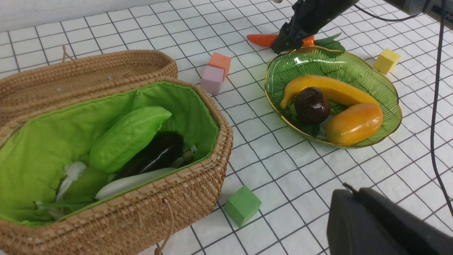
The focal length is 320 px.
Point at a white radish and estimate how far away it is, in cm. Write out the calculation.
Position in the image: (131, 180)
Edge pixels: (96, 195), (169, 167)
Apparent size = √((169 − 96)² + (195 − 167)²) = 78 px
Actual size ≈ 9.5 cm
Distance = focal length × actual size ÷ apparent size = 320 × 9.5 ÷ 78 = 39.0 cm
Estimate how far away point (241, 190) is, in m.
0.445
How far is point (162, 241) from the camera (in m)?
0.427
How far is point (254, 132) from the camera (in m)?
0.560
